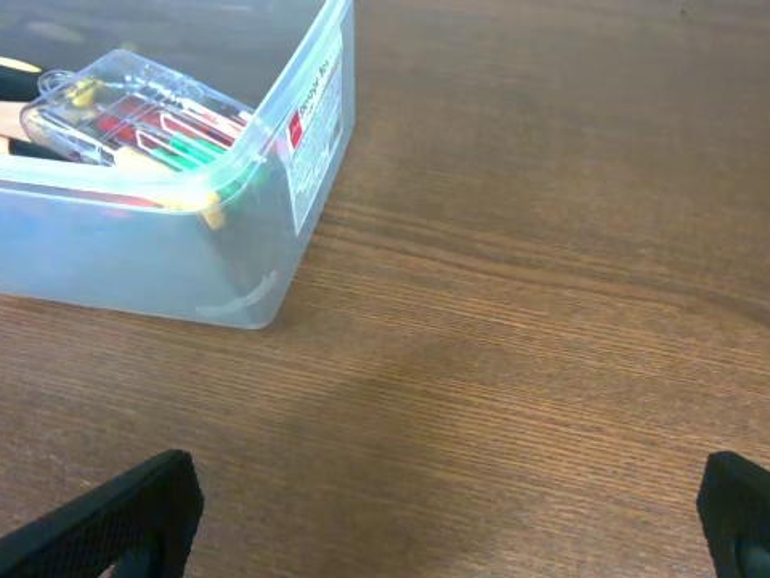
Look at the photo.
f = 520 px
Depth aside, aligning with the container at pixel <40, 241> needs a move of 15.7 centimeters to the left and 0.5 centimeters up.
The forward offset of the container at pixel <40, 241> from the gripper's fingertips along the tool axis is 11.5 centimeters.
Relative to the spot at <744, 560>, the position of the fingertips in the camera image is higher.
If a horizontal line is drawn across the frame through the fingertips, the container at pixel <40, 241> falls above it.
